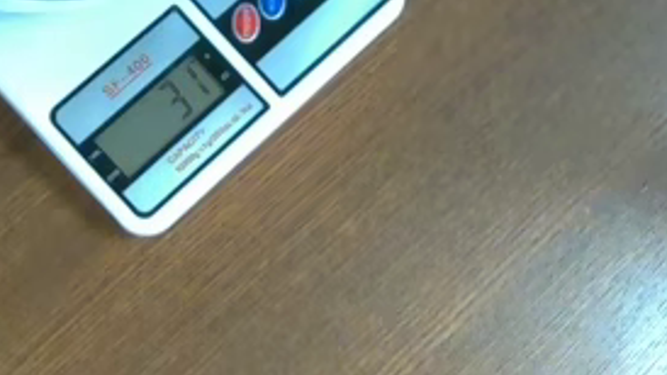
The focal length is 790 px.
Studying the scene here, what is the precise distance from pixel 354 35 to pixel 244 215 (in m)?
0.086

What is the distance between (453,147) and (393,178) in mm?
30

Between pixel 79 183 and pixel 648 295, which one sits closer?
pixel 79 183

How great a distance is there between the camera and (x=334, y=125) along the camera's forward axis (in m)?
0.336

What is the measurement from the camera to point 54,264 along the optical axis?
0.299 m

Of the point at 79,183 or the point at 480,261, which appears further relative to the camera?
the point at 480,261

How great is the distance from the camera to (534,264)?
1.112 feet

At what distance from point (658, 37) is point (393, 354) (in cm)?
18.3

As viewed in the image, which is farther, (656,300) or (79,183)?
(656,300)

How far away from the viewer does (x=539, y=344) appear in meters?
0.332

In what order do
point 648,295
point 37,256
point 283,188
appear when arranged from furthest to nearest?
1. point 648,295
2. point 283,188
3. point 37,256

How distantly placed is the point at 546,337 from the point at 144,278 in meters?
0.161

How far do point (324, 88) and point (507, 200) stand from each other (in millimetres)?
88

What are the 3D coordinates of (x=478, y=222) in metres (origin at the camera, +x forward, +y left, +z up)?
(0.338, -0.057, -0.015)

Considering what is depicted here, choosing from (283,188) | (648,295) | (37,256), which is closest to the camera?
(37,256)

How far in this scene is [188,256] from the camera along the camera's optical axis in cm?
31.0

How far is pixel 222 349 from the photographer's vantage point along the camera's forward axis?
0.999 ft

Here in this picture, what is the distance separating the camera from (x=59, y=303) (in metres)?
0.295

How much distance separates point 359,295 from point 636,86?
153mm

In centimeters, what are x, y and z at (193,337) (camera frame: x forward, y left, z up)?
(30.3, 5.5, -5.8)

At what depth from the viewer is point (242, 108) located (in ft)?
1.025

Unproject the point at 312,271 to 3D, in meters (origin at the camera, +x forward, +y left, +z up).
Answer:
(0.319, 0.009, -0.034)

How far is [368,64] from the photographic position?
13.58 inches
